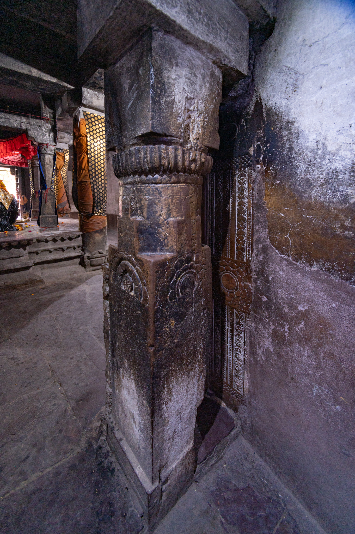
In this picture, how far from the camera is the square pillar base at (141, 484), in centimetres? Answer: roughly 126.3cm
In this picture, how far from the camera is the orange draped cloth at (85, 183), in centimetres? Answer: roughly 339.8cm
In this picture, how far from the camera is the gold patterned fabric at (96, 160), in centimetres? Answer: roughly 341.4cm
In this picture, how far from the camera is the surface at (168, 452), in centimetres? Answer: roughly 128.8cm
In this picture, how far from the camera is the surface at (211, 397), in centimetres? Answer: roughly 173.2cm
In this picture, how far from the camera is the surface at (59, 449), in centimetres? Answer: roughly 151.5cm
